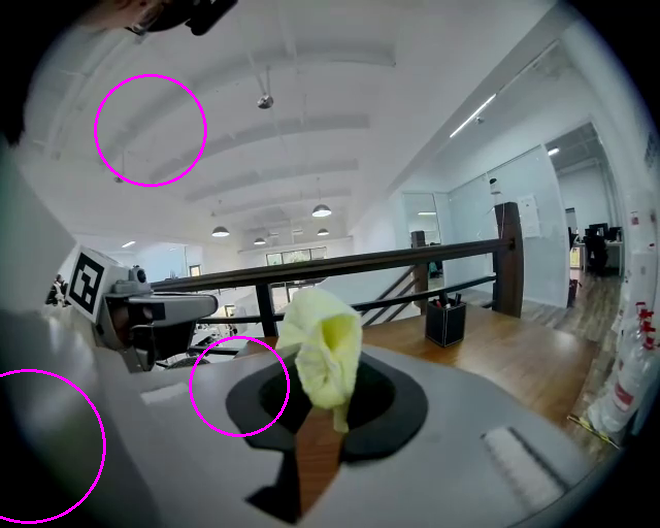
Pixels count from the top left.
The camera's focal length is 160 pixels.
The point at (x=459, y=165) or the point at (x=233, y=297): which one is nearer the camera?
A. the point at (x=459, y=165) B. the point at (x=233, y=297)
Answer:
A
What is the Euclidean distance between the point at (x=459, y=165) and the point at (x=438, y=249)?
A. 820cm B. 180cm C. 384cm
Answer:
C
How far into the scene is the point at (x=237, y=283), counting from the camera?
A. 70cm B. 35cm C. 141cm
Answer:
A
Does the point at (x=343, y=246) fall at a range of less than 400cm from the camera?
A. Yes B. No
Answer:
B
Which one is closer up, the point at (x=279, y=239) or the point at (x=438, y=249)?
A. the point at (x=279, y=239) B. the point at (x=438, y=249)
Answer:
B
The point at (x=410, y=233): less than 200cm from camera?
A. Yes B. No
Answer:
B
